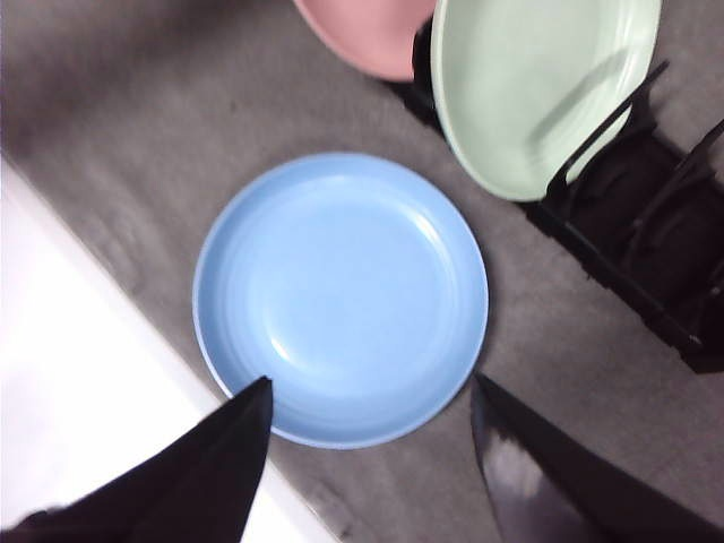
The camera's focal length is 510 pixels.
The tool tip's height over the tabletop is 24.1 cm.
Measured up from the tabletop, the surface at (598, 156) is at 3.0 cm.
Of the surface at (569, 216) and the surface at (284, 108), the surface at (284, 108) is lower.
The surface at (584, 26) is 5.6 cm above the tabletop.
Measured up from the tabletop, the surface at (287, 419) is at 1.5 cm.
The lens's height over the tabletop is 36.8 cm.
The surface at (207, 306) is 1.8 cm above the tabletop.
